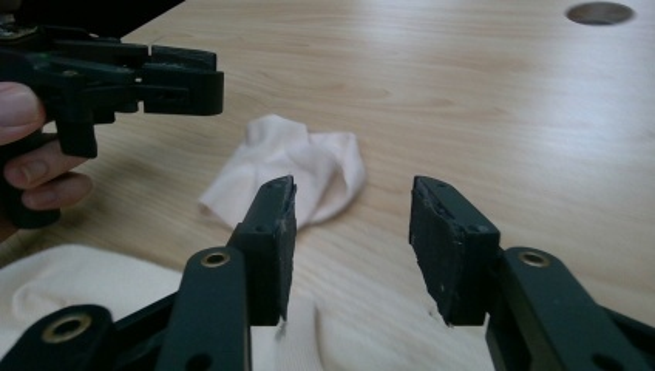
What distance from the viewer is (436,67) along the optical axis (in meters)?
0.285

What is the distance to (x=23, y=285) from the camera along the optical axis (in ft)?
0.588

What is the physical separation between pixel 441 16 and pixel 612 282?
0.973ft

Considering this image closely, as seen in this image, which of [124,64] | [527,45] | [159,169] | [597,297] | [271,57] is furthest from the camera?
[271,57]

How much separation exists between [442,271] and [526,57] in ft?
0.868

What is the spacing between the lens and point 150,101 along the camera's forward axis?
171 millimetres

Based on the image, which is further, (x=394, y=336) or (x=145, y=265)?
(x=145, y=265)

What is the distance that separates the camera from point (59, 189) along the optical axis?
20.1cm

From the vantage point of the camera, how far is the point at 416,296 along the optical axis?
158 millimetres

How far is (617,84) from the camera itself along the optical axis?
23.2 centimetres

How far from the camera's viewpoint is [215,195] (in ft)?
0.713

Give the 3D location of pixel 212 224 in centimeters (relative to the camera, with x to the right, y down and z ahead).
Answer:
(-7.2, 2.5, 21.1)

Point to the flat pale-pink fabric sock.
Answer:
[70, 282]

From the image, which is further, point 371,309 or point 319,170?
point 319,170

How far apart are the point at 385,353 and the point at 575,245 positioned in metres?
0.106

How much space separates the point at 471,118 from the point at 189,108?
0.184m

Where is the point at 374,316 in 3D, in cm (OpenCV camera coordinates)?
(2.2, 6.1, 15.6)

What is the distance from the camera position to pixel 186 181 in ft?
0.795
